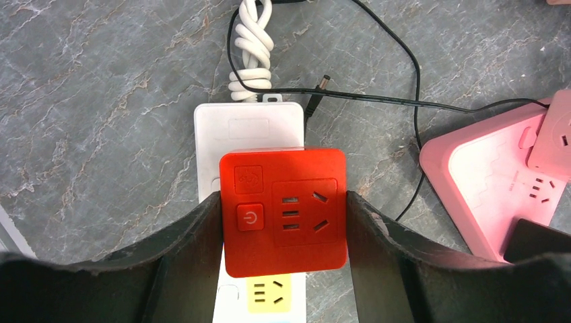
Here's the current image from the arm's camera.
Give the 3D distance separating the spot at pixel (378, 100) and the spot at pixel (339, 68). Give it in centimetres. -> 4.2 centimetres.
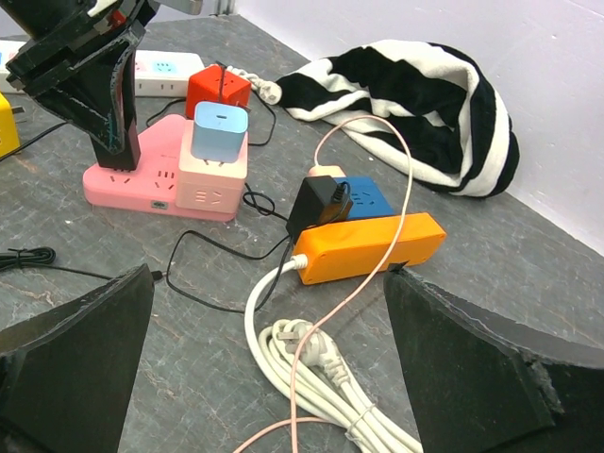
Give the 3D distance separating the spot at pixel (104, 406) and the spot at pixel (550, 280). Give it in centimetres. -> 54.4 centimetres.
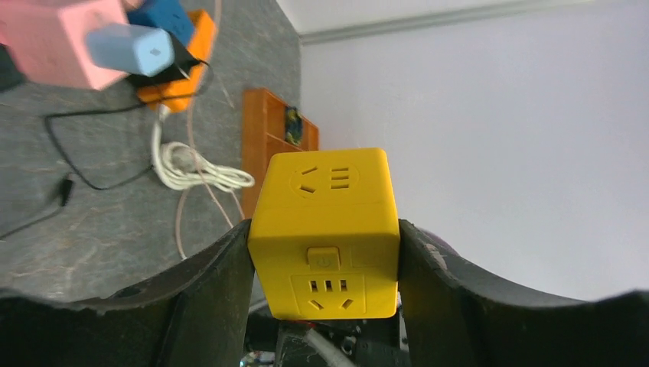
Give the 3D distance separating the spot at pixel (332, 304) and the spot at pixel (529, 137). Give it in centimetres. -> 86.0 centimetres.
